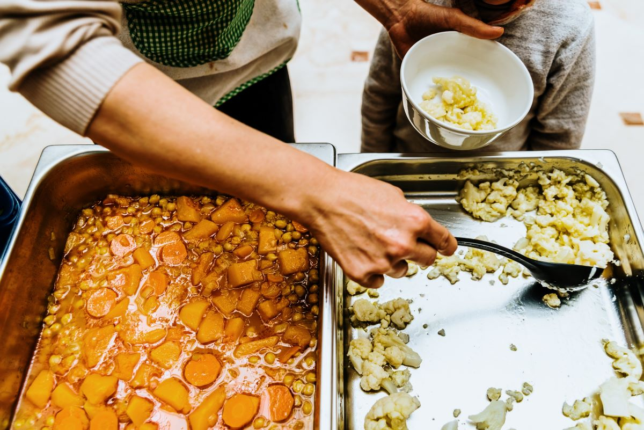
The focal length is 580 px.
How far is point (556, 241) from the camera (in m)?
0.745
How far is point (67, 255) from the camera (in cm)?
78.2
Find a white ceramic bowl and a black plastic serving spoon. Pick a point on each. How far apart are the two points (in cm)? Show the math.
White ceramic bowl: at (479, 71), depth ≈ 72.6 cm
Black plastic serving spoon: at (543, 268), depth ≈ 69.5 cm
Difference in the image plane ≈ 25.2 cm
Depth difference = 72.6 - 69.5 = 3.1 cm
Distance = √(difference in the image plane² + depth difference²) = √(25.2² + 3.1²) = 25.4 cm
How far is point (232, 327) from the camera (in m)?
0.718
